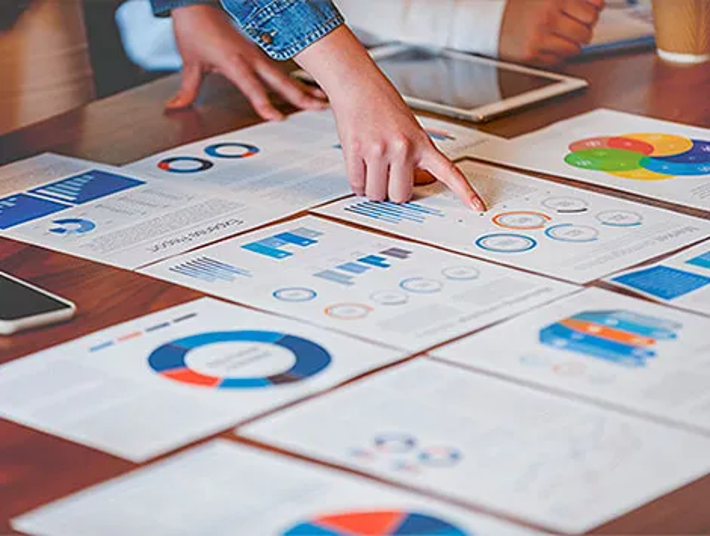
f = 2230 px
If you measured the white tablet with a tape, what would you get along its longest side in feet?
1.0 feet
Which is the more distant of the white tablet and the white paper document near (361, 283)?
The white tablet
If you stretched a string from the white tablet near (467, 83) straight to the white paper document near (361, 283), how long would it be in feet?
1.9 feet
